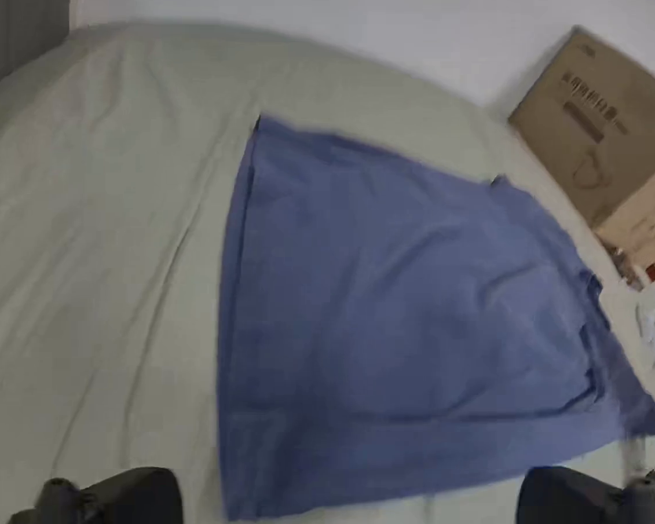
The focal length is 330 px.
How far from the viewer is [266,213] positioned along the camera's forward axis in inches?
12.45

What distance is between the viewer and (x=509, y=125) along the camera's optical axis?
1054 mm

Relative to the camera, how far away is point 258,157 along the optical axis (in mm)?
363

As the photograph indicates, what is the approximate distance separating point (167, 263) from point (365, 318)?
0.172 m

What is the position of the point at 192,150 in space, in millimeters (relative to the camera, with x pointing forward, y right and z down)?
(350, -153, -131)

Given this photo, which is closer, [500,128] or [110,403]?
[110,403]

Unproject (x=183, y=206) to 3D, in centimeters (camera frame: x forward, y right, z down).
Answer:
(29.5, -13.5, -5.6)

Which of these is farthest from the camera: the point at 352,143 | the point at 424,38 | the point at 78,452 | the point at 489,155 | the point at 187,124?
the point at 424,38

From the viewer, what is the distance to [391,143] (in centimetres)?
51.3

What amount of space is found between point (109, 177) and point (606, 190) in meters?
1.071

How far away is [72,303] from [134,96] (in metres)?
0.346

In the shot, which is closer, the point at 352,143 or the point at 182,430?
the point at 182,430

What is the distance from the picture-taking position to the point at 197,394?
19.7 cm

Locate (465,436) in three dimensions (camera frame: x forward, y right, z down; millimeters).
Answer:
(232, 116, 143)

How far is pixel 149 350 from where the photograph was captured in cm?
20.4

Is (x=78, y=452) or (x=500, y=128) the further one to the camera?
(x=500, y=128)

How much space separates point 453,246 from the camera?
0.381m

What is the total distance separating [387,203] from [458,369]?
20.7 cm

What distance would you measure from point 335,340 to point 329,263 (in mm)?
76

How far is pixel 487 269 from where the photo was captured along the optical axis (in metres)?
0.382

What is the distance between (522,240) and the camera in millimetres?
464

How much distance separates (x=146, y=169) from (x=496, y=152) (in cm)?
75.4

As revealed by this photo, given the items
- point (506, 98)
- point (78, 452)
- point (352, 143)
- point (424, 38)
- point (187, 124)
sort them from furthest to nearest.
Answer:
point (506, 98) → point (424, 38) → point (352, 143) → point (187, 124) → point (78, 452)
